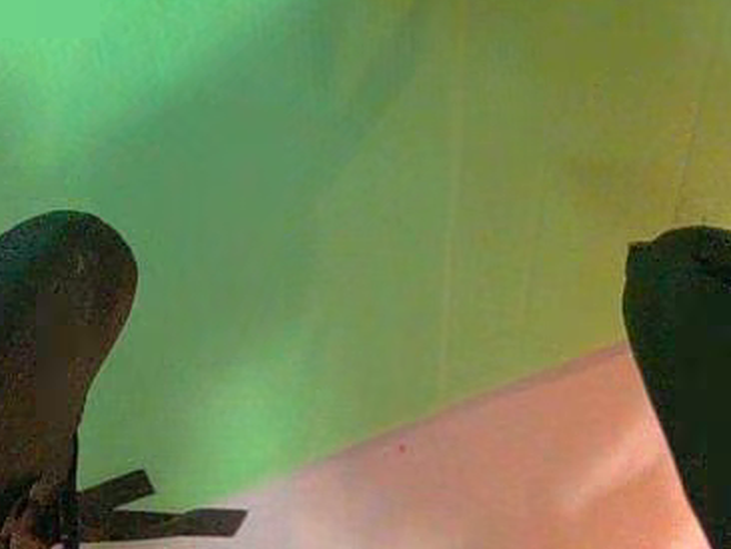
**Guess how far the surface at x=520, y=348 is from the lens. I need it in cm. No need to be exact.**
37 cm

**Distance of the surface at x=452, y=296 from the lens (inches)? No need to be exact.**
13 in

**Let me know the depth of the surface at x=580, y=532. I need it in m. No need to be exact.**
0.51 m

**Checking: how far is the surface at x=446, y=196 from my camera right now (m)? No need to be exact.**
0.30 m

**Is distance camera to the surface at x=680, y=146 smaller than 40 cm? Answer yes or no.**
yes

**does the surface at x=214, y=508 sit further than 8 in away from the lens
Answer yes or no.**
yes

